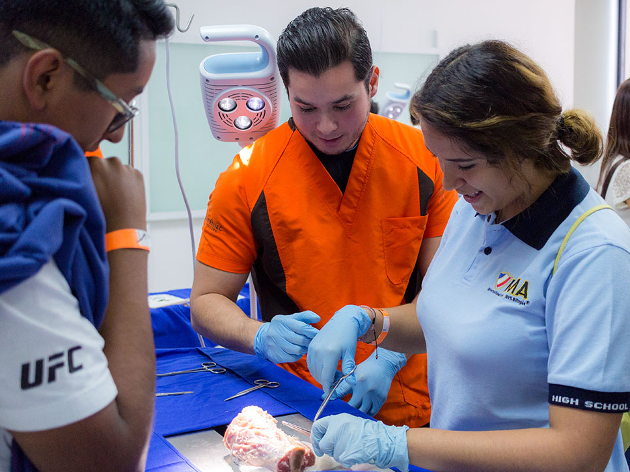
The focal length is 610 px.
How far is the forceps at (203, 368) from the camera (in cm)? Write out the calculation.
Opposite edges: (156, 374), (227, 369)
True size ~ 21.1 cm
Size in pixels = sqrt((227 - 156)**2 + (374 - 369)**2) = 71 px
Distance = focal length * true size / size in pixels = 610 * 21.1 / 71 = 181.3 cm
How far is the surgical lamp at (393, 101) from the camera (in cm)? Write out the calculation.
Opposite edges: (403, 83), (389, 118)
True size ~ 25.4 cm
Size in pixels = sqrt((403 - 389)**2 + (118 - 83)**2) = 38 px
Distance = focal length * true size / size in pixels = 610 * 25.4 / 38 = 407.7 cm
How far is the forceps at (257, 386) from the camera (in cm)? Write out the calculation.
Opposite edges: (225, 399), (279, 384)
True size ~ 15.2 cm
Size in pixels = sqrt((279 - 225)**2 + (399 - 384)**2) = 56 px
Distance = focal length * true size / size in pixels = 610 * 15.2 / 56 = 165.6 cm
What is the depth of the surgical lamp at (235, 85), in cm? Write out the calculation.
Opposite edges: (238, 24), (243, 146)
True size ~ 39.5 cm
Size in pixels = sqrt((243 - 238)**2 + (146 - 24)**2) = 122 px
Distance = focal length * true size / size in pixels = 610 * 39.5 / 122 = 197.5 cm
